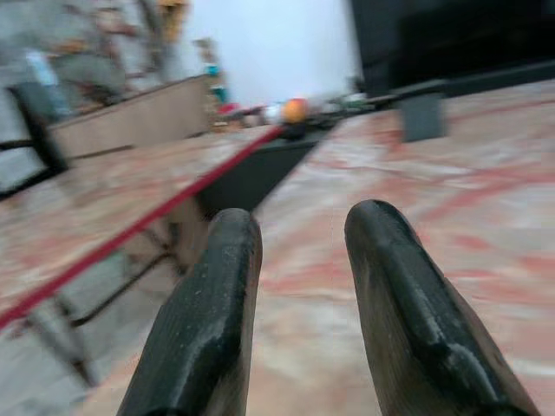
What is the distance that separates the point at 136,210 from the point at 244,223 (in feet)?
1.920

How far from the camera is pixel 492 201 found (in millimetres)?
322

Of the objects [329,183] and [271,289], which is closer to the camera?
[271,289]

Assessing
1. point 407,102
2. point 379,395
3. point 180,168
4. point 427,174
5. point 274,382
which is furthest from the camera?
point 180,168

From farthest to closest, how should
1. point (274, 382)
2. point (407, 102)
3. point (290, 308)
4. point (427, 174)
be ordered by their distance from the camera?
point (407, 102)
point (427, 174)
point (290, 308)
point (274, 382)

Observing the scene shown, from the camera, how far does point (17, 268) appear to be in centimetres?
53.0

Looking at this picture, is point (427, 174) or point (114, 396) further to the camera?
point (427, 174)

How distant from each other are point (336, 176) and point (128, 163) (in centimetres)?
78.2

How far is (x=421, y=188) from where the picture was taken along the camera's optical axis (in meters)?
0.384

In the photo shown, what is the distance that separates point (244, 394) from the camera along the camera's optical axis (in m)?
0.070

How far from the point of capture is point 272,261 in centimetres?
34.0

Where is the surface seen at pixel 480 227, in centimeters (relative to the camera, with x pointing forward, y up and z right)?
(29.2, -1.7, 16.8)

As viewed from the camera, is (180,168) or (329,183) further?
(180,168)

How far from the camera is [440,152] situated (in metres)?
0.462

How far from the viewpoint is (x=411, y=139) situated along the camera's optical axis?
0.527 meters

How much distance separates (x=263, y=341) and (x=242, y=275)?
0.644ft

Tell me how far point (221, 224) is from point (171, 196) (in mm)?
579

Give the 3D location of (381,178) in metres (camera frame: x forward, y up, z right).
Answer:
(0.442, 0.037, 0.127)

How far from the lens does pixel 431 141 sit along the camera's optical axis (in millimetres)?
508

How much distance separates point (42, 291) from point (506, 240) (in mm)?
521

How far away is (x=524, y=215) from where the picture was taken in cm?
29.0

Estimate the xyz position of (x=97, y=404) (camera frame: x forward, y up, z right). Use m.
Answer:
(0.243, -0.137, -0.127)

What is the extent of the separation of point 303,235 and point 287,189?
0.146 m
